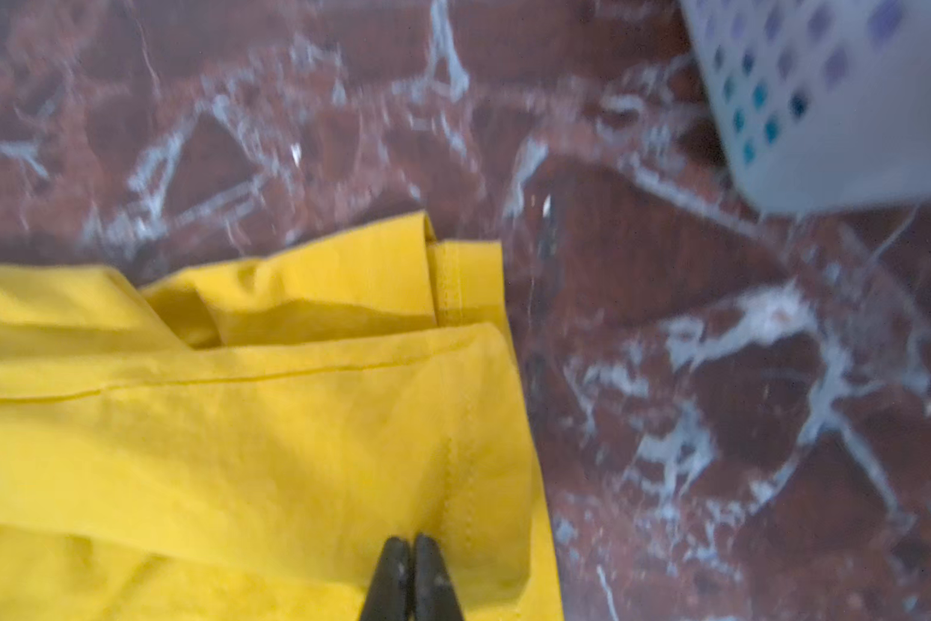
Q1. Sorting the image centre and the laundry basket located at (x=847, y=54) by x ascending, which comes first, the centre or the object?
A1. the centre

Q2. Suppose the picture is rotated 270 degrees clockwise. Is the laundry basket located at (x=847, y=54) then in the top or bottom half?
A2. top

